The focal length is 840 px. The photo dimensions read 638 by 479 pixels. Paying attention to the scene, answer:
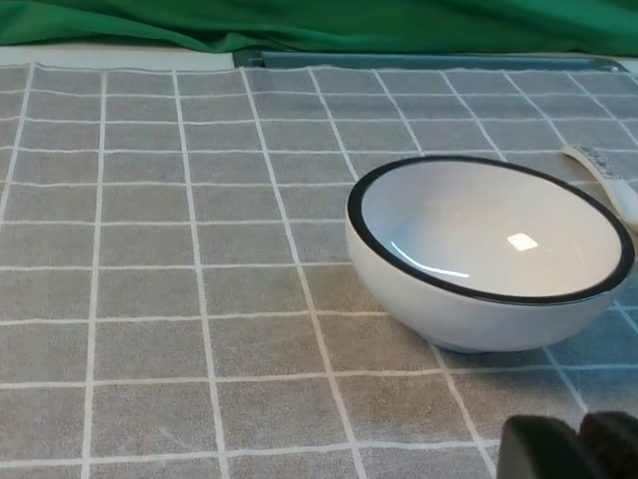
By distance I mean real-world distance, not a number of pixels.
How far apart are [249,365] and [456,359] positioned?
88 mm

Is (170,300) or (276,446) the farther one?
(170,300)

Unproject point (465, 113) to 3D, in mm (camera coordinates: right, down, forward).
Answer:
(97, -83, 571)

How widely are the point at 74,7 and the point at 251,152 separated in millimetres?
206

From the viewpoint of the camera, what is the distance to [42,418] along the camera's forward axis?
0.985 feet

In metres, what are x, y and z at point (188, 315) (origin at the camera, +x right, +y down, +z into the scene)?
(-0.057, 0.033, 0.361)

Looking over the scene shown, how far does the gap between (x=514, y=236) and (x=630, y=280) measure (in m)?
0.078

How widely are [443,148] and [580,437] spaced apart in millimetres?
427

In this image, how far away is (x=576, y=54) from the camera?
0.681 meters

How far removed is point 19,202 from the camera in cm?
42.0

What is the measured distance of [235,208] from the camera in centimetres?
44.1

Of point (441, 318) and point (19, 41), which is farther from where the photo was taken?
point (19, 41)

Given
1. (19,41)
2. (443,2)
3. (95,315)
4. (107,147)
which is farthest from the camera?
(443,2)

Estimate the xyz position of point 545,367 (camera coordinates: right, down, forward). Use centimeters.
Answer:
(9.5, 5.4, 36.1)

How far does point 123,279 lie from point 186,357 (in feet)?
0.199

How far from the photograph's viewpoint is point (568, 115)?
0.584 metres

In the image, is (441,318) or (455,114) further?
(455,114)

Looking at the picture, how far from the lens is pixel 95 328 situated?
0.346m

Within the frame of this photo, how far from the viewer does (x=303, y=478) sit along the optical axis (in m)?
0.292

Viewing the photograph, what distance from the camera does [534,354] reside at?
1.205 ft

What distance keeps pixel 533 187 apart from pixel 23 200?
250 millimetres

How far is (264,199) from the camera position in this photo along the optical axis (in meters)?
0.452

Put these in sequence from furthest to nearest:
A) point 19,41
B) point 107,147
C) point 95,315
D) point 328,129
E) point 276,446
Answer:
point 19,41
point 328,129
point 107,147
point 95,315
point 276,446
